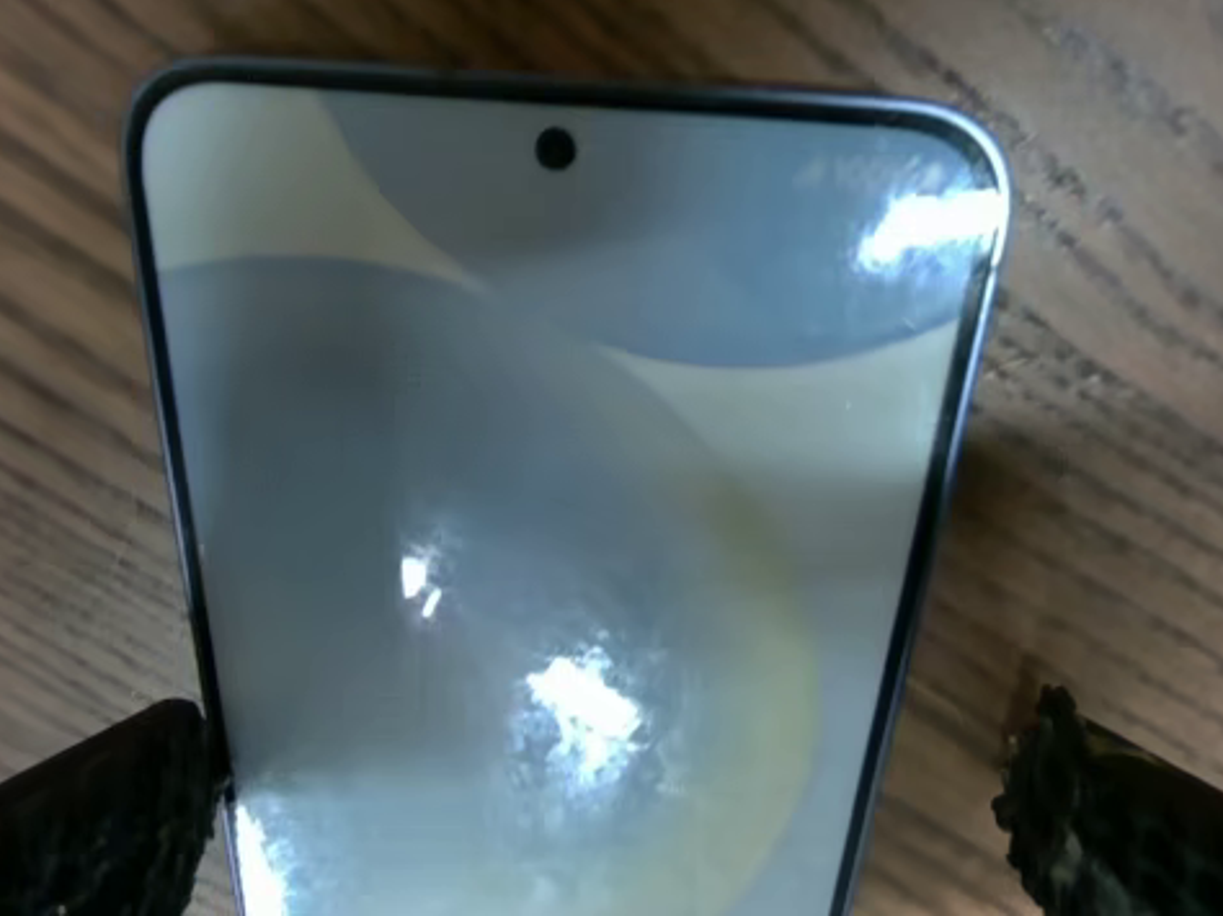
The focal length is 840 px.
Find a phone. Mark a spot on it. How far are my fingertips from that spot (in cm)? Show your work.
Where the fingertips would meet: pixel (621, 749), depth ≈ 9.5 cm
Phone: pixel (566, 318), depth ≈ 8.0 cm
Forward = object depth − fingertip depth = 8.0 − 9.5 = -1.5 cm
Right of the fingertips ≈ -0.5 cm
Down from the fingertips ≈ -4.7 cm
Distance = √(forward² + right² + down²) = √((-1.5)² + (-0.5)² + (-4.7)²) = 5.0 cm
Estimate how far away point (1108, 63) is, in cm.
7.7
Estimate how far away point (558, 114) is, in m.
0.074
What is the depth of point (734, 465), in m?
0.085
